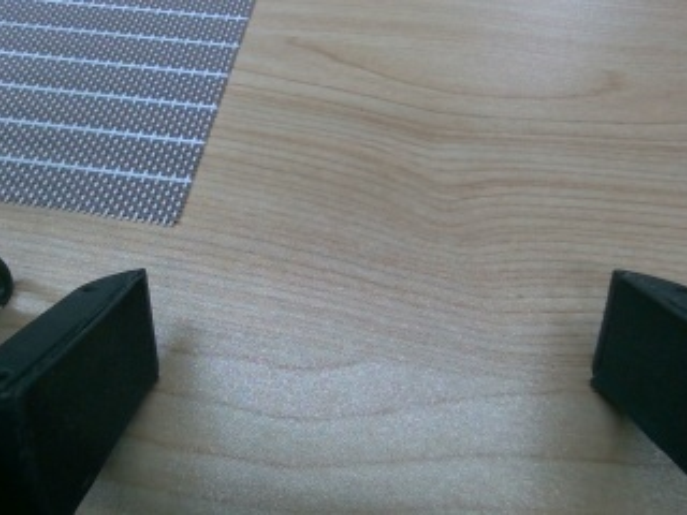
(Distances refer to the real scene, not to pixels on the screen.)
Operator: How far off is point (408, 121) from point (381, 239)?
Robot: 0.038 m
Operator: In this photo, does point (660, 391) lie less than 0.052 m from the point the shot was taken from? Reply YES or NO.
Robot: NO
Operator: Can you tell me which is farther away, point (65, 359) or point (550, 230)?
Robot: point (550, 230)
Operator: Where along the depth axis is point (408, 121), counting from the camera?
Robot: 0.129 m
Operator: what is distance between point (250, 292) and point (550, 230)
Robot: 0.074 m
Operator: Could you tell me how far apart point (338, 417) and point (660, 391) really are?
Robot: 0.056 m
